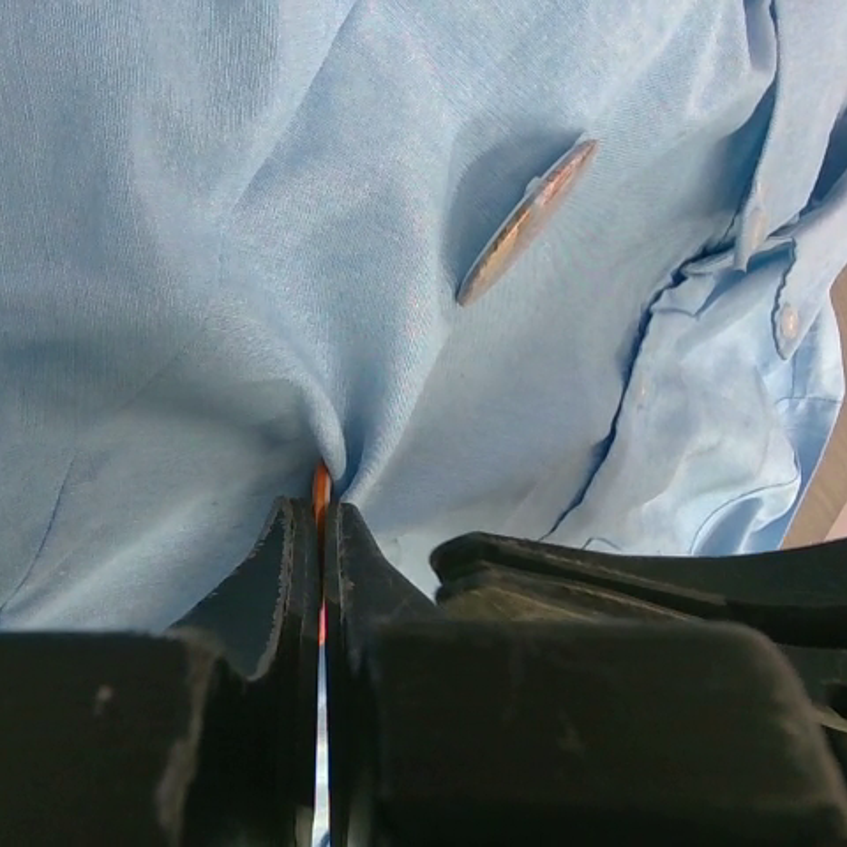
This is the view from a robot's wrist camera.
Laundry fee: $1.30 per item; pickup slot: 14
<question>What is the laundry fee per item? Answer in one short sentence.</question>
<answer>The laundry fee is $1.30 per item.</answer>
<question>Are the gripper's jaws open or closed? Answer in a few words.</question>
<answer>Closed, or very nearly so</answer>
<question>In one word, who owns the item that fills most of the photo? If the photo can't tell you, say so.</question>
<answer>Unknown</answer>
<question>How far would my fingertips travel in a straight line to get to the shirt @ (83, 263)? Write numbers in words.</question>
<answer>Seven centimetres.</answer>
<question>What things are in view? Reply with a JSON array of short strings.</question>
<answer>["light blue shirt", "thin brownish oval object", "black gripper fingers"]</answer>
